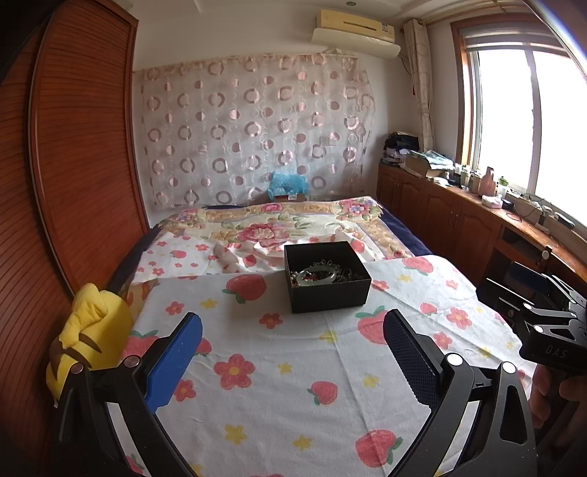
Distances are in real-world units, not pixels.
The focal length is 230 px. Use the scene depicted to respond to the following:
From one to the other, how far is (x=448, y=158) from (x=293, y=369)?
2.194 meters

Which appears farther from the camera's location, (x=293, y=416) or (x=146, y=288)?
(x=146, y=288)

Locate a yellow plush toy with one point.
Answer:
[90, 338]

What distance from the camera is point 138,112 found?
57.36 inches

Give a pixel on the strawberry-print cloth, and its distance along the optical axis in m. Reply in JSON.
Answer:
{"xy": [279, 367], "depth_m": 0.266}

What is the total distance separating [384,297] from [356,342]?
0.381 feet

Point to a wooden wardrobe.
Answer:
(73, 165)

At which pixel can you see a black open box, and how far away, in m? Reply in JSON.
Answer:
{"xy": [332, 292], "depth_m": 0.335}

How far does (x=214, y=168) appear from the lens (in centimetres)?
192.4

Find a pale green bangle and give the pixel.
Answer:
(316,276)

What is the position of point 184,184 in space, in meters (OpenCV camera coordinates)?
(-1.049, -0.625, 1.938)

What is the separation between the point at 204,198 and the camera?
205.1 centimetres

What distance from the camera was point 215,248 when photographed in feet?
3.440

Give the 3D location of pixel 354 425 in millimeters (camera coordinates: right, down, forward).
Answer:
(69, 198, 189)

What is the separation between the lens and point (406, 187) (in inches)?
70.43

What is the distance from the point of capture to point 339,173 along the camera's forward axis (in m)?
2.123

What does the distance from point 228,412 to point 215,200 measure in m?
2.103

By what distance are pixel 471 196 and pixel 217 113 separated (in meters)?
2.172

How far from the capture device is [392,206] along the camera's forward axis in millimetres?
2053

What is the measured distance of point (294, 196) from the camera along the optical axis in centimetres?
200.3

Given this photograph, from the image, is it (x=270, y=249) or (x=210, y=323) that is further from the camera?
(x=270, y=249)

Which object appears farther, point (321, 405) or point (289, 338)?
point (289, 338)

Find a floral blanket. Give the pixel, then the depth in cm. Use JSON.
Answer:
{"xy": [279, 228], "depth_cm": 126.2}
